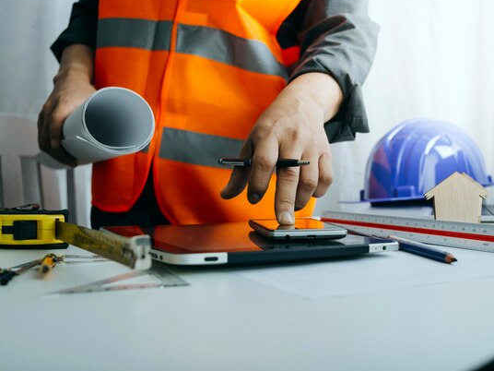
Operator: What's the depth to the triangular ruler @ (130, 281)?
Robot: The camera is 63 centimetres from the triangular ruler @ (130, 281).
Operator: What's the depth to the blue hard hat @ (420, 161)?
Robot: The camera is 137 centimetres from the blue hard hat @ (420, 161).
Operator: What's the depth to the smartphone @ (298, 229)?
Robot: The camera is 75 centimetres from the smartphone @ (298, 229).
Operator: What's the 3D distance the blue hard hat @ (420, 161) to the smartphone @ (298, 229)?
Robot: 69 centimetres or so.
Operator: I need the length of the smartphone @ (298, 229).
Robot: About 11 centimetres, I think.
